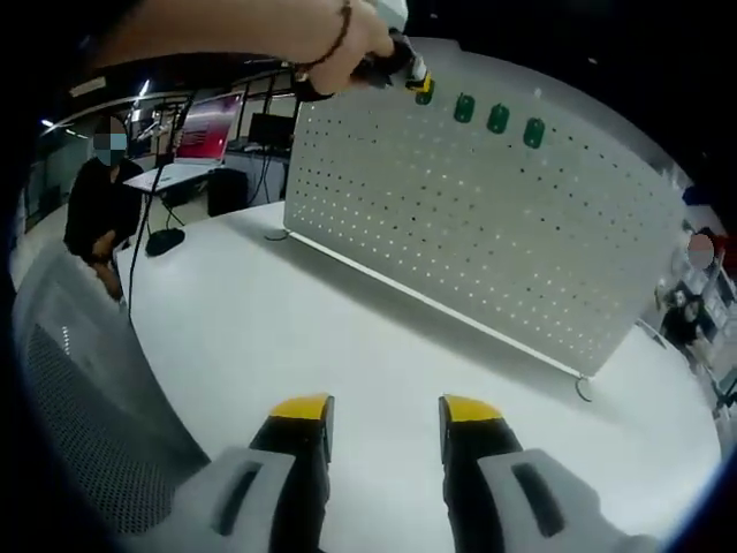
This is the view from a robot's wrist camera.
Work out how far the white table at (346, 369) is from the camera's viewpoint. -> 10.2 inches
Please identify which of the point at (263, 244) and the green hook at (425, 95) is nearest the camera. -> The green hook at (425, 95)
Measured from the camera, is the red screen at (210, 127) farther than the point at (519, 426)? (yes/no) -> Yes
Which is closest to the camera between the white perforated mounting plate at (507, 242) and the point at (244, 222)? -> The white perforated mounting plate at (507, 242)
